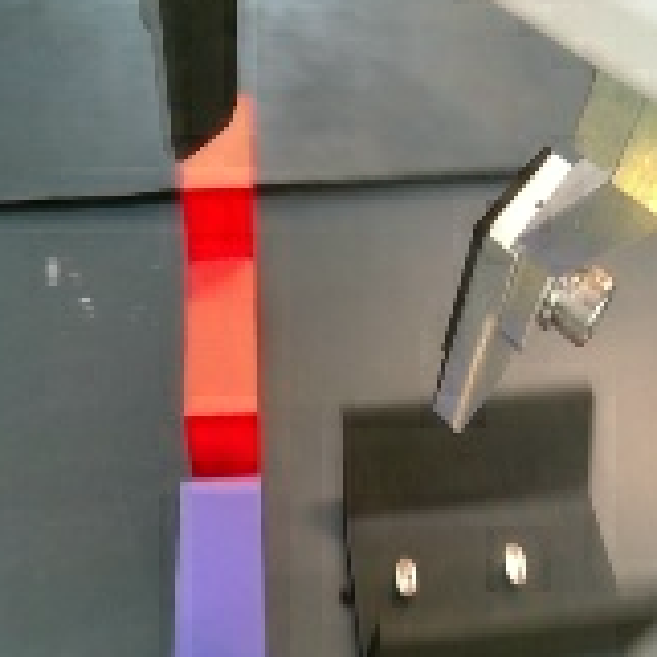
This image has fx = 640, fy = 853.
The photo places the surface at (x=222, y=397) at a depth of 253 millimeters.
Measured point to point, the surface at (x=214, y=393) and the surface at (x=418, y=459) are 101 millimeters apart.
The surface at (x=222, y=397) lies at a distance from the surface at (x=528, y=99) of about 267 millimeters.
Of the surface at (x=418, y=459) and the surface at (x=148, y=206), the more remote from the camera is the surface at (x=148, y=206).
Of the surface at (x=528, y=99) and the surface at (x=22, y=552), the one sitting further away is the surface at (x=528, y=99).
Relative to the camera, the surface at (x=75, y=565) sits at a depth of 283 millimeters.
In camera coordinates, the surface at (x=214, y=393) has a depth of 254 millimeters.
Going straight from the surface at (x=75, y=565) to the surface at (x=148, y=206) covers 180 millimeters.
